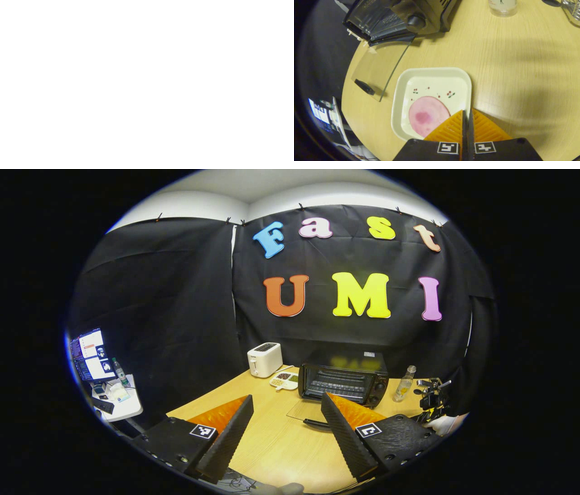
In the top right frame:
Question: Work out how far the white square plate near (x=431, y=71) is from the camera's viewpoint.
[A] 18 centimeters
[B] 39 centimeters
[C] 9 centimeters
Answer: A

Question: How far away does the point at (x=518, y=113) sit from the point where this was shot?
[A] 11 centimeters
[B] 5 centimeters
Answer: A

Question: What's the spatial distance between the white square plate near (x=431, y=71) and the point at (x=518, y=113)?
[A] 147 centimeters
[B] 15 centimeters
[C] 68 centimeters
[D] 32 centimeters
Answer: B

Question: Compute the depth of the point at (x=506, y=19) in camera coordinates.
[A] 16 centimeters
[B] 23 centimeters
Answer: A

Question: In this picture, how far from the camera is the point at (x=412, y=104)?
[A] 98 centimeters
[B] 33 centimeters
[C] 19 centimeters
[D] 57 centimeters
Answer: C

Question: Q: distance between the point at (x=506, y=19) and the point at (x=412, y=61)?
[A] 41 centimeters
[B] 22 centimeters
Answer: B

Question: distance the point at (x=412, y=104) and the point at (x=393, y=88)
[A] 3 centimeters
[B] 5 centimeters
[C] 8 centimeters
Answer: C

